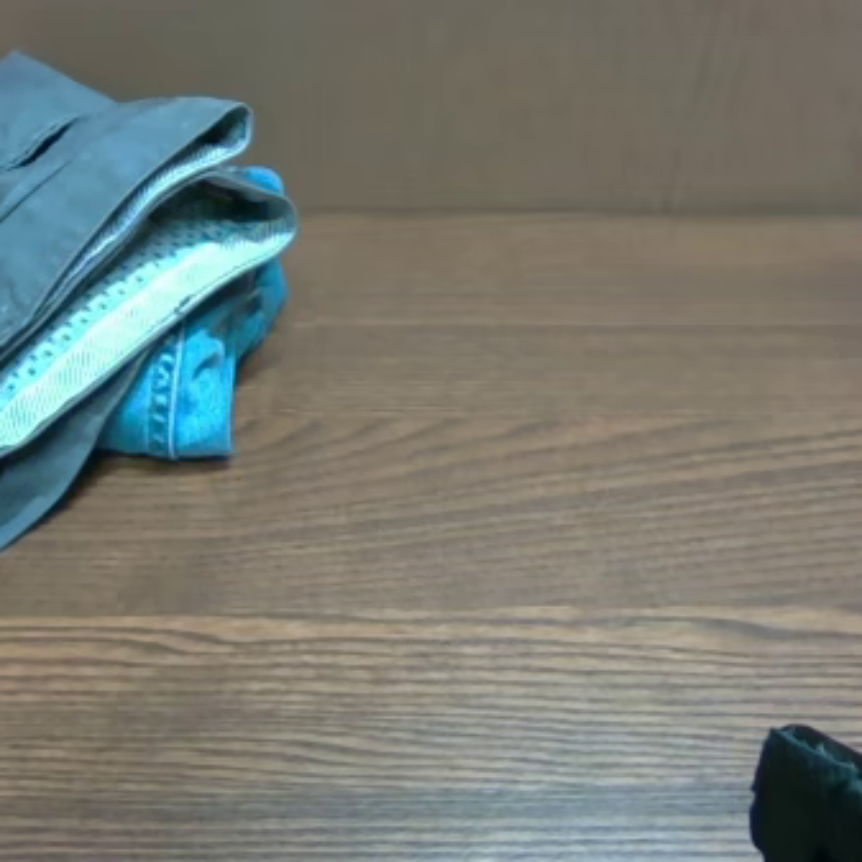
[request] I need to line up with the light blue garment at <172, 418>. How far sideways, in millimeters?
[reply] left by 83 mm
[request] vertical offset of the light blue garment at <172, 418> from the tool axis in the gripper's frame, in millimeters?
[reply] down by 68 mm
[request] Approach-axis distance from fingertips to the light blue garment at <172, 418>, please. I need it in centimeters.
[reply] 25.9 cm
